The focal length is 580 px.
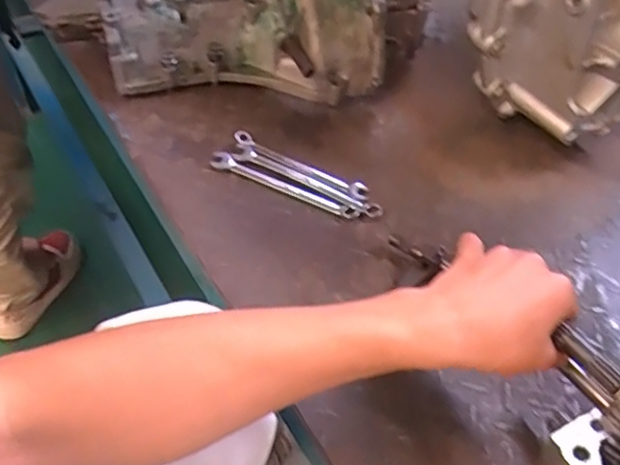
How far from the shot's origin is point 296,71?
26.30 inches

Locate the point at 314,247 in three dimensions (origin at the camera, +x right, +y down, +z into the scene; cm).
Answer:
(0.4, 1.4, 54.4)

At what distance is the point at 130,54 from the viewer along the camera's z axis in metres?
0.632

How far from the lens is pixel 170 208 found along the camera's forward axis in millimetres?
558

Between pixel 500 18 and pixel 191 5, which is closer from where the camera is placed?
pixel 500 18

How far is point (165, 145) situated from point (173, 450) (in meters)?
0.374

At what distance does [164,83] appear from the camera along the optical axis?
0.659m

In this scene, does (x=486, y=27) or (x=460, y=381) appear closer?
(x=460, y=381)

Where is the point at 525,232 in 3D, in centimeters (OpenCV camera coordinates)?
(21.4, 0.0, 57.9)

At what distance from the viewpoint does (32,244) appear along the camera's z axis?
1.201 m

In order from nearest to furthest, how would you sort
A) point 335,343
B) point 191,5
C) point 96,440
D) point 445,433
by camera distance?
point 96,440, point 335,343, point 445,433, point 191,5

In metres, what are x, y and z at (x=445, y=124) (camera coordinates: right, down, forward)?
(0.160, -0.127, 0.690)

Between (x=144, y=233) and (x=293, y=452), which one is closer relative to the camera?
(x=293, y=452)

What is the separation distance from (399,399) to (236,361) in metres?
0.190

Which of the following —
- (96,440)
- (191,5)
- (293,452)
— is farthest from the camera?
(293,452)

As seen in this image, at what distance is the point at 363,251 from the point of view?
0.551 meters

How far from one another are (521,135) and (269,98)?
0.968 feet

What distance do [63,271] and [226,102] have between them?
0.799m

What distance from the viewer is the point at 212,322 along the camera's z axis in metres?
0.326

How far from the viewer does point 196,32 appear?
0.652 meters

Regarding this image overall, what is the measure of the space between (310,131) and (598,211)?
12.54 inches

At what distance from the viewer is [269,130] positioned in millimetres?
642

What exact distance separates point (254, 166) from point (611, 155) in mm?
406
